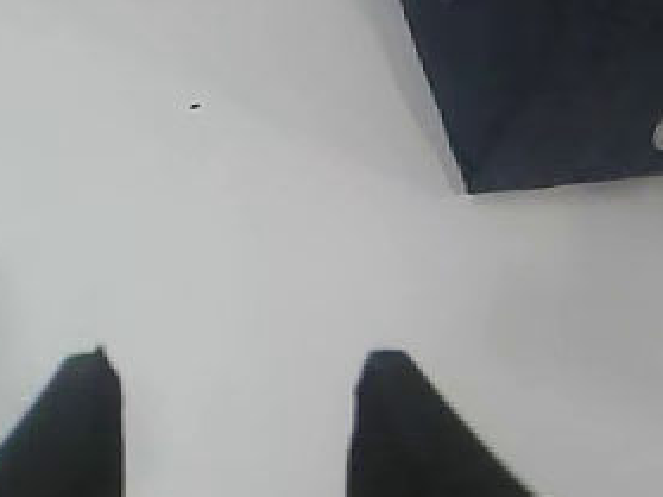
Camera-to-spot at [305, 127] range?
43.4 cm
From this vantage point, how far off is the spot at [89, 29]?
45.4 cm
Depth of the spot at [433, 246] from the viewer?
40.8 cm
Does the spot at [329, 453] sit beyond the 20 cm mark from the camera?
yep
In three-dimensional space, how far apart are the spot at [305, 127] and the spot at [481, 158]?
7.1 cm
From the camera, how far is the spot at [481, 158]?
39.9 cm
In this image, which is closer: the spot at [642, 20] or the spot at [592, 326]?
the spot at [642, 20]
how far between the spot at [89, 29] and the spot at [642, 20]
22.0 cm
